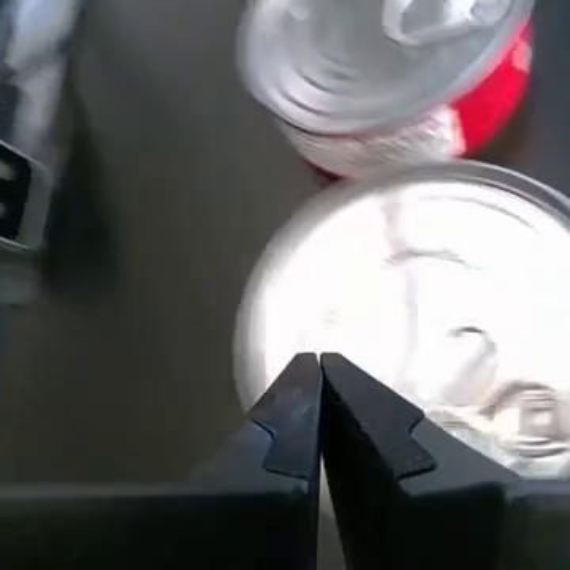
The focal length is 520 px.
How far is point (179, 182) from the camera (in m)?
0.210
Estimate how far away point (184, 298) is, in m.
0.190
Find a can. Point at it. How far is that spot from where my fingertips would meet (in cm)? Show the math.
Where the fingertips would meet: at (322, 374), depth ≈ 10.9 cm
Can: at (390, 78), depth ≈ 14.1 cm
Forward = object depth - fingertip depth = 14.1 - 10.9 = 3.2 cm
Right of the fingertips ≈ 2.2 cm
Down from the fingertips ≈ -7.6 cm
Straight-line distance = sqrt(forward^2 + right^2 + down^2) = sqrt(3.2^2 + 2.2^2 + (-7.6)^2) = 8.5 cm
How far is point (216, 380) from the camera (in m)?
0.173
